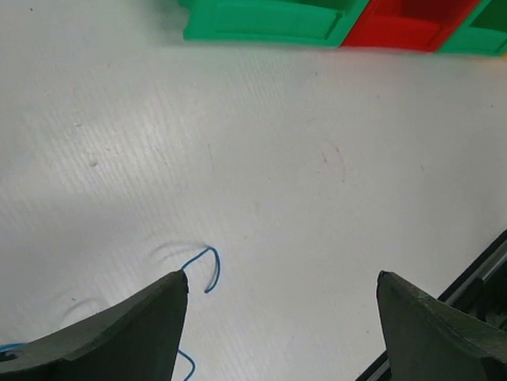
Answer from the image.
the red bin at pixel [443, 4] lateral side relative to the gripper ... right
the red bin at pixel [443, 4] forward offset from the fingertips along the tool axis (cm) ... 28.4
